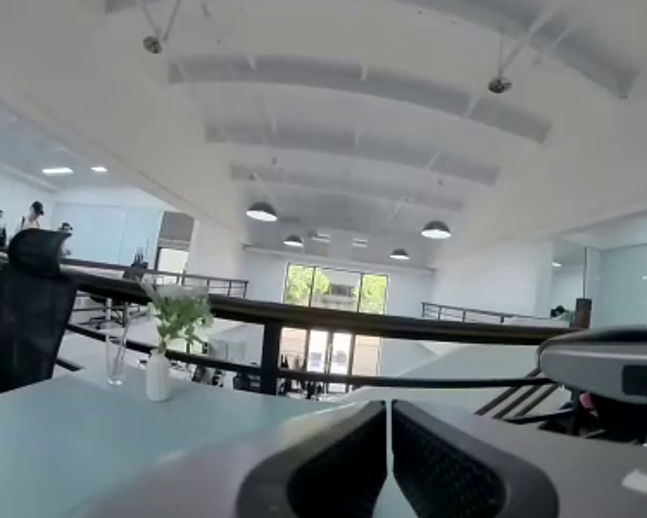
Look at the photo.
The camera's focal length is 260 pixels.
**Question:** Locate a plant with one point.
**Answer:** (164, 349)

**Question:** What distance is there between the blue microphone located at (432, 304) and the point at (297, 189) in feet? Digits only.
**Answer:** not found

